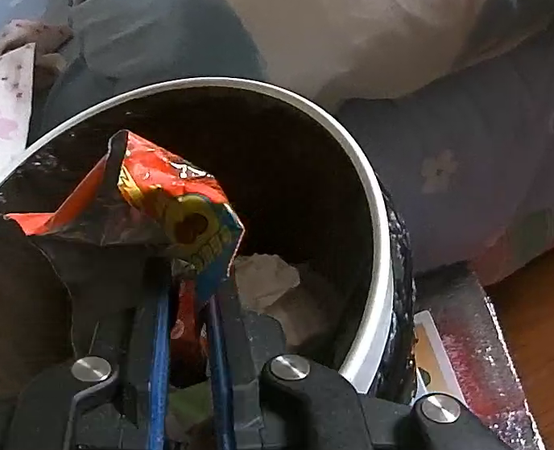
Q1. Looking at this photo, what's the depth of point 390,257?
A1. approx. 151 mm

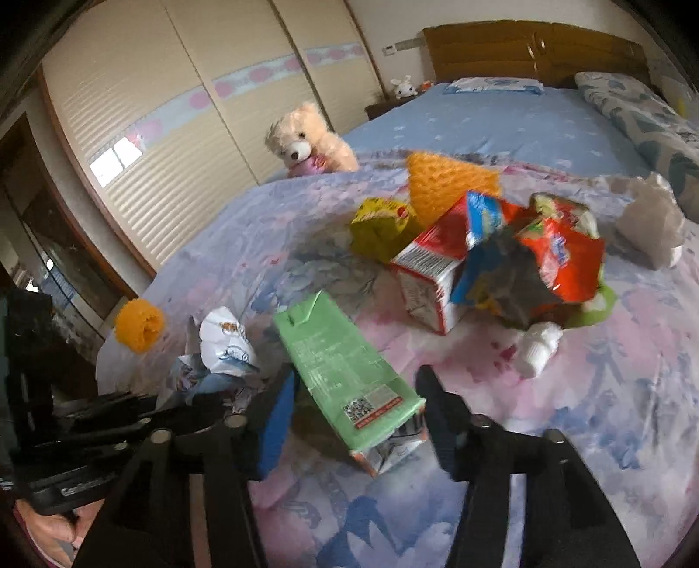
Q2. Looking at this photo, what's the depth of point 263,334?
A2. approx. 207 mm

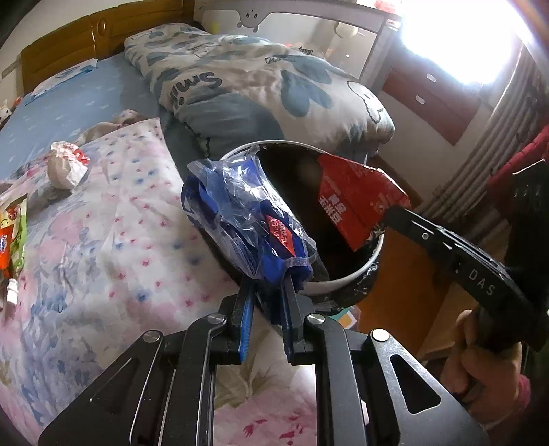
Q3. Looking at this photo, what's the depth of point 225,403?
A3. approx. 111 mm

